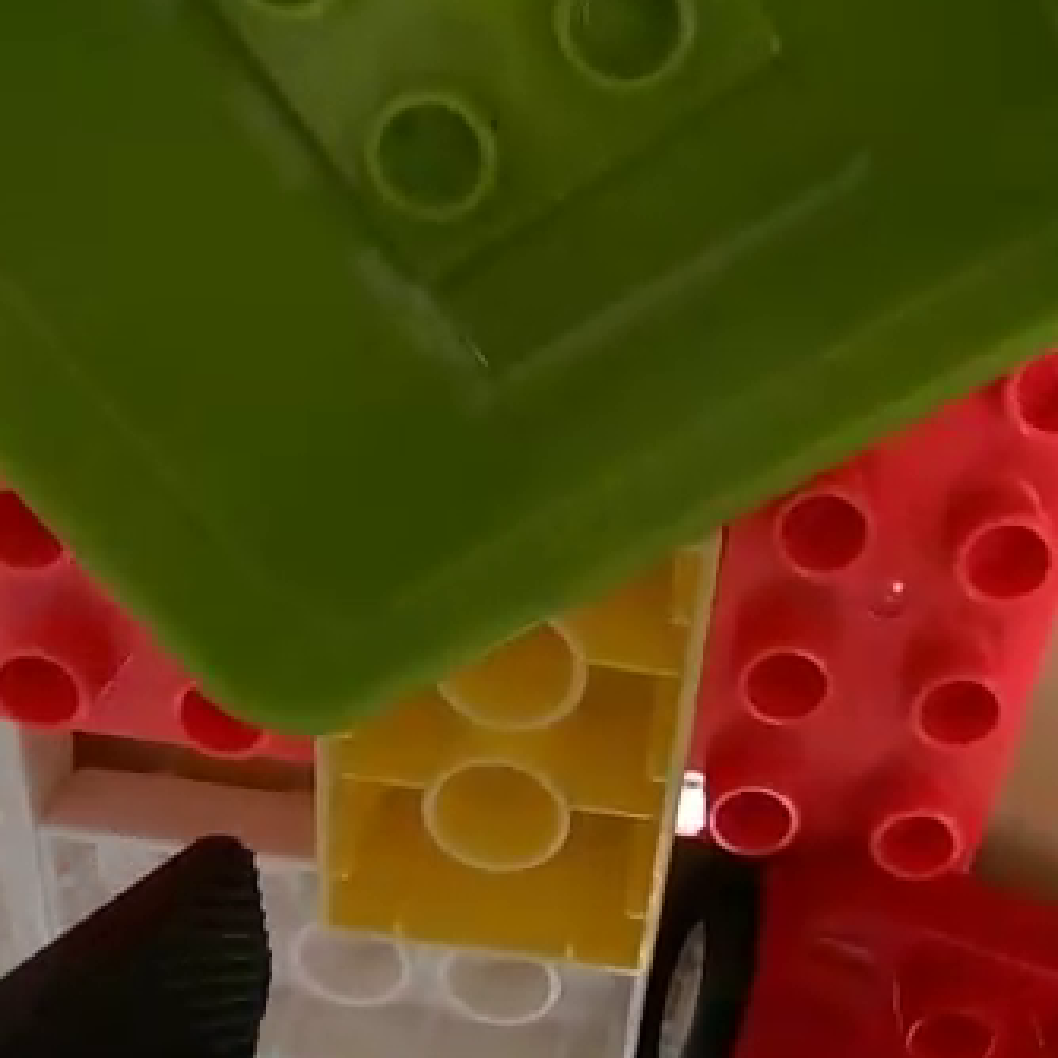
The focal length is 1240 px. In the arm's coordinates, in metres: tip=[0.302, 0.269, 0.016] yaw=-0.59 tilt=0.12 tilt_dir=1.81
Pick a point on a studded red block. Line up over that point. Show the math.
Studded red block: at (888, 597)
Going straight down, the gripper lands at: (689, 772)
Offset right in the image: about 0.017 m
Offset up in the image: about 0.013 m
Image right, in the arm's axes = (cos(yaw), sin(yaw)) = (cos(-0.59), sin(-0.59)) = (0.831, -0.556)
Image up, in the arm's axes = (-sin(yaw), cos(yaw)) = (0.556, 0.831)
Move = offset right * image right + offset up * image up = 0.017 * (0.831, -0.556) + 0.013 * (0.556, 0.831) = (0.021, 0.001) m
New position = tip + move = (0.302, 0.269) + (0.021, 0.001) = (0.323, 0.270) m
Length of the move = sqrt(0.021^2 + 0.001^2) = 0.021 m
Lined up before moving (within 0.02 m)? 0.021 >= 0.02, so no
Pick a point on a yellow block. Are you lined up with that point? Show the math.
Yellow block: at (495, 815)
Going straight down, the gripper lands at: (689, 772)
Offset right in the image: about -0.019 m
Offset up in the image: about -0.006 m
Image right, in the arm's axes = (cos(yaw), sin(yaw)) = (cos(-0.59), sin(-0.59)) = (0.831, -0.556)
Image up, in the arm's axes = (-sin(yaw), cos(yaw)) = (0.556, 0.831)
Move = offset right * image right + offset up * image up = -0.019 * (0.831, -0.556) + (-0.006) * (0.556, 0.831) = (-0.019, 0.006) m
New position = tip + move = (0.302, 0.269) + (-0.019, 0.006) = (0.283, 0.275) m
Length of the move = sqrt((-0.019)^2 + 0.006^2) = 0.01992 m
Lined up (within 0.02 m)? 0.01992 < 0.02, so yes
